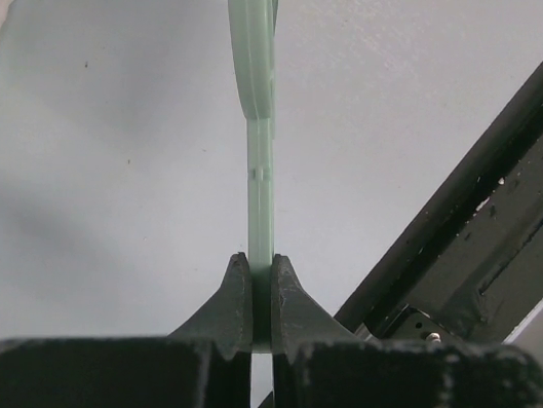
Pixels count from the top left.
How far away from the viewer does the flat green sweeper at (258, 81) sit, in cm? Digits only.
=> 11.9
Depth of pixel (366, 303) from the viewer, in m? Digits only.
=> 0.367
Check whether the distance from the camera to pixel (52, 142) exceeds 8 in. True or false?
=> True
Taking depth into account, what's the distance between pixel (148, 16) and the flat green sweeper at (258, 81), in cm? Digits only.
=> 19.4
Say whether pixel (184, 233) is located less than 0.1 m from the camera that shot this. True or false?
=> False
